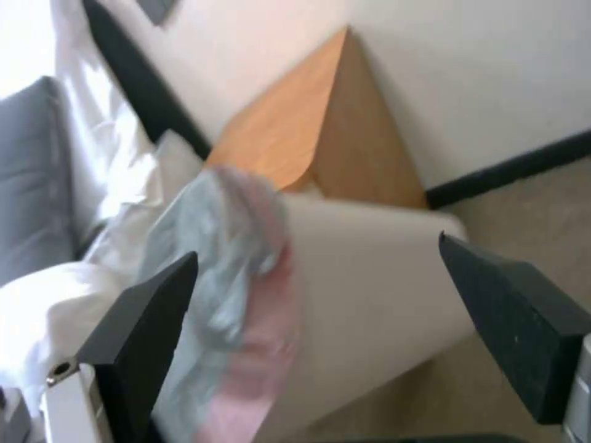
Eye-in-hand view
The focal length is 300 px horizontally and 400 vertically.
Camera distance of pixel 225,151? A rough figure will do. 0.68 m
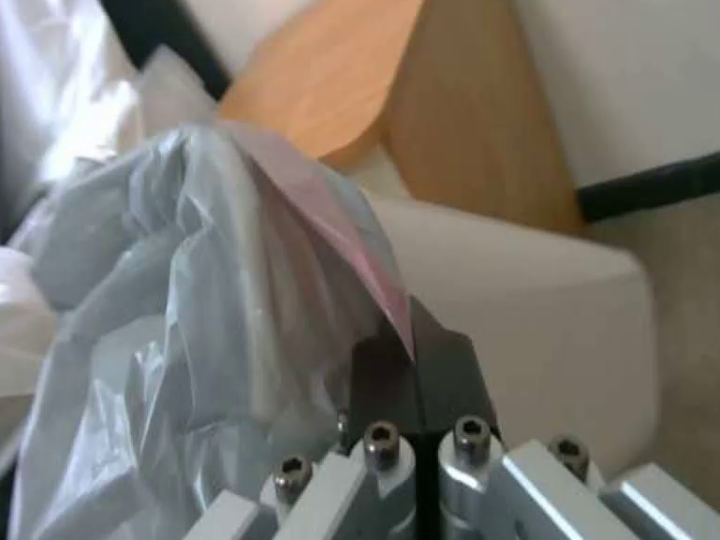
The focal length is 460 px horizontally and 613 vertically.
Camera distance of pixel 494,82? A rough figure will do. 0.50 m
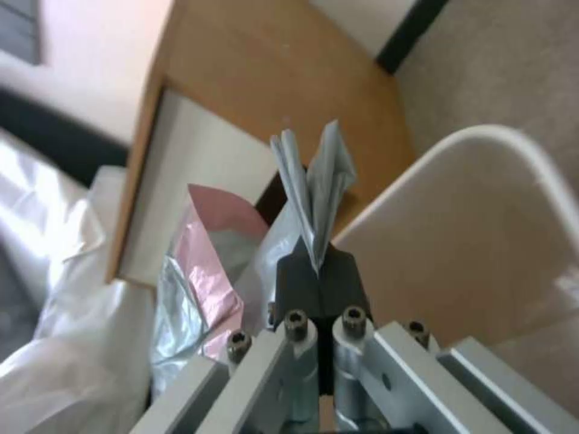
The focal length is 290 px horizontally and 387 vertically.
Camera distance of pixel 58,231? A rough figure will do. 0.63 m
